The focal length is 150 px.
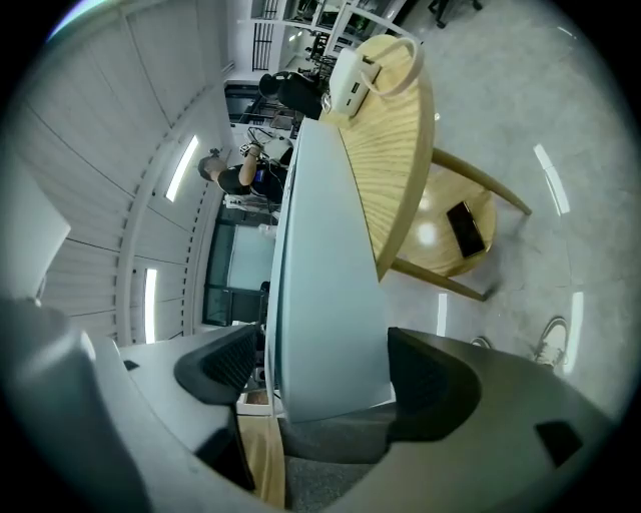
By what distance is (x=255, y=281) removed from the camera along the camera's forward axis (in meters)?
3.550

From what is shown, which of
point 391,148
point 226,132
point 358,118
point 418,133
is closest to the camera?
point 418,133

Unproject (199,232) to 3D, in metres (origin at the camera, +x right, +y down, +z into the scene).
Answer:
(-2.775, -0.477, 2.950)

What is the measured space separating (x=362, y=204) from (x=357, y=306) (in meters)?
0.084

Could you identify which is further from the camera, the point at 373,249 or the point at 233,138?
the point at 233,138

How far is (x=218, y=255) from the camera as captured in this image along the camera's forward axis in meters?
3.385

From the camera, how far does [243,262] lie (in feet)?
11.627

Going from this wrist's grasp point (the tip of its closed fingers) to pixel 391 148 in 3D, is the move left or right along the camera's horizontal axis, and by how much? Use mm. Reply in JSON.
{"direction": "right", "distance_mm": 58}

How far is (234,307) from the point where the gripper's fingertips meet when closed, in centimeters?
396.3

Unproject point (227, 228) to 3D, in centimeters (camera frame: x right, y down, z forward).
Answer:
(-237.9, -63.8, 354.5)

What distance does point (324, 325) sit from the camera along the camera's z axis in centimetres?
7.6

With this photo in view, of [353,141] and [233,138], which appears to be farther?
[233,138]

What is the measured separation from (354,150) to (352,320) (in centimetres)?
16.5

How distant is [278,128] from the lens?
3.891m

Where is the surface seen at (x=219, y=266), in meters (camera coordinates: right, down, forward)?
(-2.480, 0.311, 3.357)

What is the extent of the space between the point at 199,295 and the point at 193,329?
0.810m

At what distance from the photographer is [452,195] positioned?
39.0 cm

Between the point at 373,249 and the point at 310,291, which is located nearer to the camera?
the point at 310,291

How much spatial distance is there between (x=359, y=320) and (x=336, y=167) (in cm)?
13.7

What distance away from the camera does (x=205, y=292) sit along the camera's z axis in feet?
10.339

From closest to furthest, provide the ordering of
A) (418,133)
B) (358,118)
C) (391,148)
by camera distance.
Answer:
(418,133) < (391,148) < (358,118)

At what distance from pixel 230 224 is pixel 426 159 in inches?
167.77

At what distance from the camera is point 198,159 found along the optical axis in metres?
2.405

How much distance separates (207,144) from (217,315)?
13.257 feet

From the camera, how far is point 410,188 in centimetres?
7.8

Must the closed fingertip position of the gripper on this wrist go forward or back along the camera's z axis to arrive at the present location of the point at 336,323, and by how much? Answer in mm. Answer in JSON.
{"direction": "back", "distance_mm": 29}

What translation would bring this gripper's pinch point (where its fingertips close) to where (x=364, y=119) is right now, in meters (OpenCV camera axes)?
(0.054, -0.195, 0.019)
